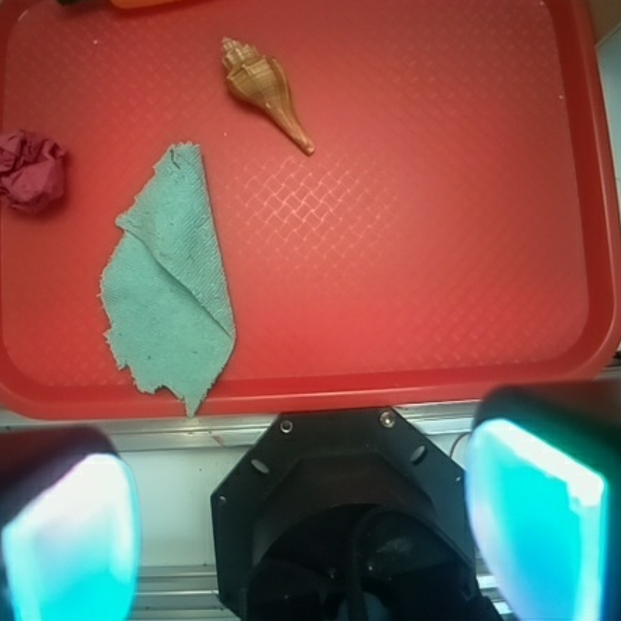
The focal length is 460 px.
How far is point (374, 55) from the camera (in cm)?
29.5
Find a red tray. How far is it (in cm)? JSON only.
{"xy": [302, 369], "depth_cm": 28.3}
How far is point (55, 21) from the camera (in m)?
0.294
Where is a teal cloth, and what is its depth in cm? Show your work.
Position in the image: (168, 297)
Endpoints: (142, 190), (187, 414)
Size in pixels = √((187 - 142)² + (414 - 190)²) = 228 px
Actual size ≈ 13.7 cm
Depth = focal length × actual size / size in pixels = 460 × 13.7 / 228 = 27.6 cm
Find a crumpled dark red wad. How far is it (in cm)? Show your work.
Position in the image: (21, 170)
Endpoints: (0, 198), (49, 139)
Size in pixels = √((49 - 0)² + (198 - 139)²) = 77 px
Actual size ≈ 4.6 cm
Depth = focal length × actual size / size in pixels = 460 × 4.6 / 77 = 27.5 cm
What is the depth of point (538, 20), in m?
0.299
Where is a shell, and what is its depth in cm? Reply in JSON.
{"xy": [264, 89], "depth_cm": 26.7}
